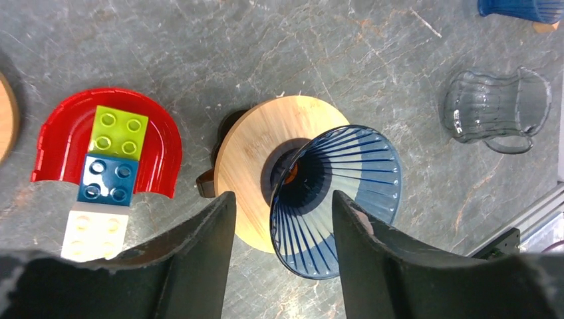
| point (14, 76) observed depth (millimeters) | 205 |
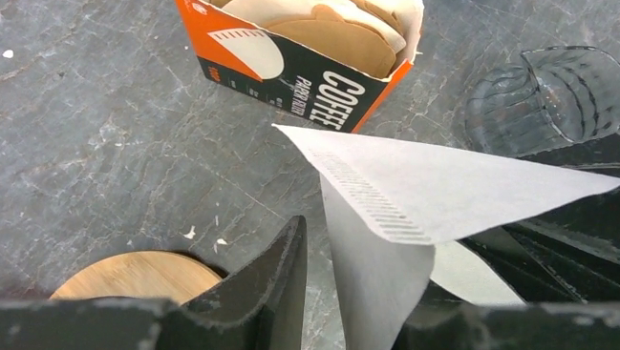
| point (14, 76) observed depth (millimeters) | 336 |
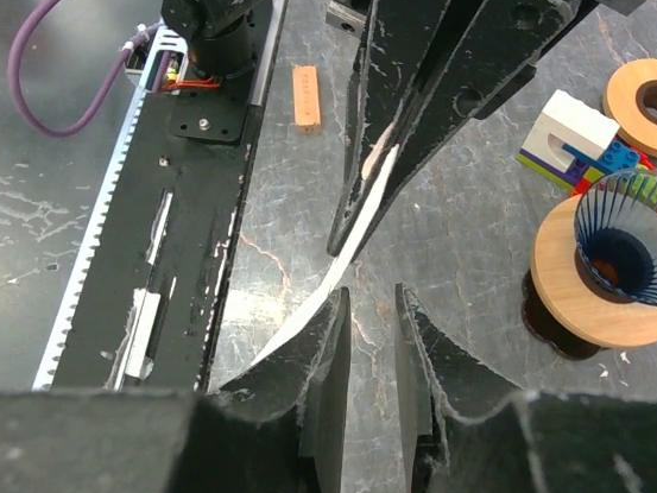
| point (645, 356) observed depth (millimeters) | 423 |
